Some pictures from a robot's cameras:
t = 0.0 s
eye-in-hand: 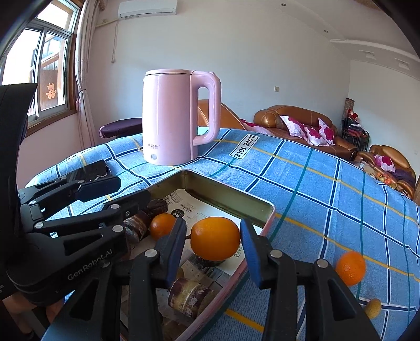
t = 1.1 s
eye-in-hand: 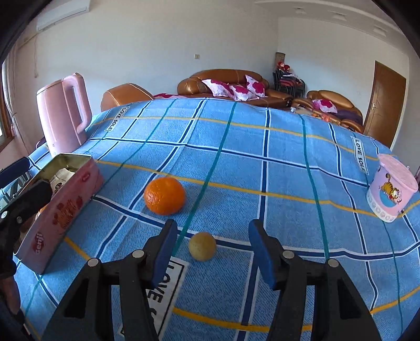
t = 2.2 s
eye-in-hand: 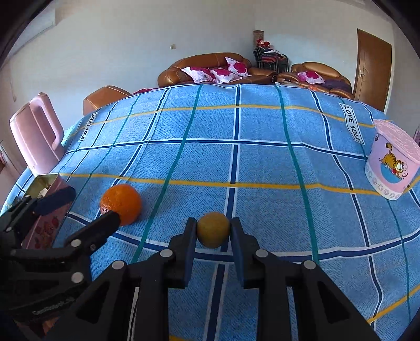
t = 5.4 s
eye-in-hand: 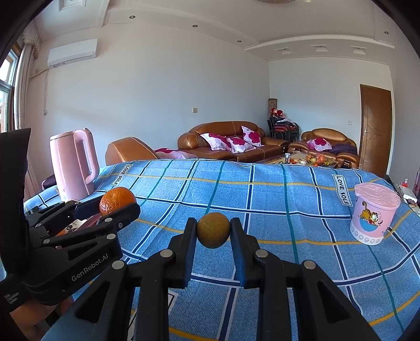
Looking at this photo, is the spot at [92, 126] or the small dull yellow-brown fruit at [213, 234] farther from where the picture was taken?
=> spot at [92, 126]
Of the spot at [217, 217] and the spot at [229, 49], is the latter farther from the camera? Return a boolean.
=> True
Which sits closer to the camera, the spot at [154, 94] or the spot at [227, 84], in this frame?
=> spot at [154, 94]
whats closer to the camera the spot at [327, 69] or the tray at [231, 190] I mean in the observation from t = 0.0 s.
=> tray at [231, 190]
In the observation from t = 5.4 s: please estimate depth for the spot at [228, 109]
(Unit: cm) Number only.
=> 314.5
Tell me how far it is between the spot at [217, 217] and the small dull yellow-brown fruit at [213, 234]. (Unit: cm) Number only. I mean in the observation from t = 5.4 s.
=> 1.2
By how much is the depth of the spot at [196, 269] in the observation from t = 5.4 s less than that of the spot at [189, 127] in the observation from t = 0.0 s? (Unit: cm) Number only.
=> 15.2
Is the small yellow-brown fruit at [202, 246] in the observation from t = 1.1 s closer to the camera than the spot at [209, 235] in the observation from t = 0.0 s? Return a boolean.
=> False
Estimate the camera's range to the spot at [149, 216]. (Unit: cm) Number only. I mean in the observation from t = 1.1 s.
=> 17.3
